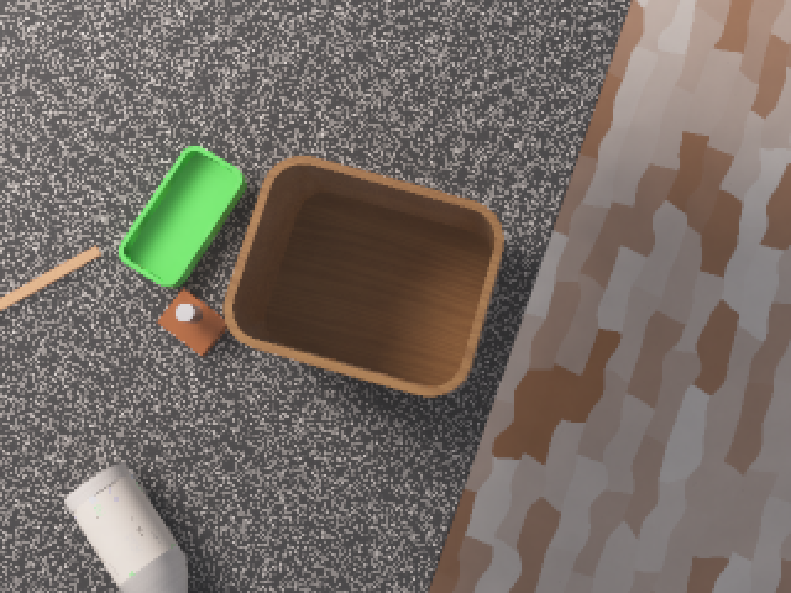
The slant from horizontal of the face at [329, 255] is 0 deg.
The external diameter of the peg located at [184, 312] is 19 mm.
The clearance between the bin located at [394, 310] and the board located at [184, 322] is 30 mm.
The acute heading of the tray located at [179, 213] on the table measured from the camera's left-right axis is 58 deg.
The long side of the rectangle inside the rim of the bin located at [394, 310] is 223 mm.
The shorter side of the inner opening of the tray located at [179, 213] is 66 mm.
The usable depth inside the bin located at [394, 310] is 135 mm.
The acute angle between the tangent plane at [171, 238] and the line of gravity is 90 deg.
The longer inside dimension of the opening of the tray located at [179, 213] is 139 mm.
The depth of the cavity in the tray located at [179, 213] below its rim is 17 mm.
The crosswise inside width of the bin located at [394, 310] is 173 mm.
